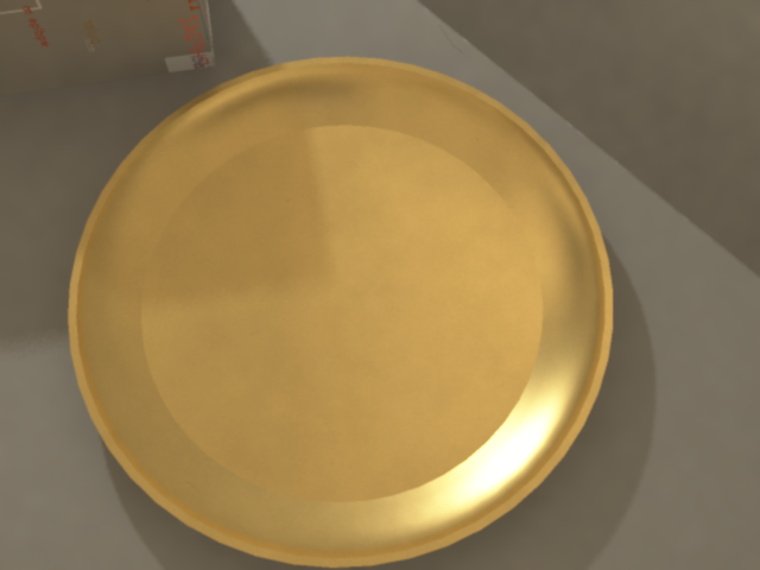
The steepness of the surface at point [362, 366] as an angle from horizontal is 0°.
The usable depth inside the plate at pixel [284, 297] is 11 mm.
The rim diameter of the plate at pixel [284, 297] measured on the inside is 166 mm.
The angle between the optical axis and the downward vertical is 21°.
